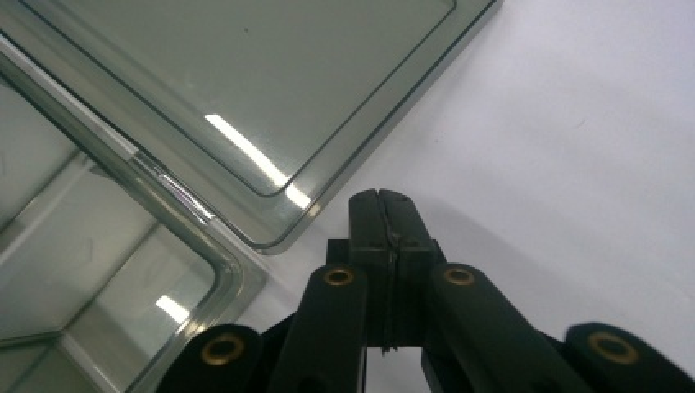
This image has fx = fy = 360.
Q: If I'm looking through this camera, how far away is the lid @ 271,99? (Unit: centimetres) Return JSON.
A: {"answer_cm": 14.0}
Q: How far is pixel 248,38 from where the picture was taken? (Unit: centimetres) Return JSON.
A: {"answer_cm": 14.7}
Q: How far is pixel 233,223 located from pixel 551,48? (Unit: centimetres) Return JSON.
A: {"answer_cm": 13.5}
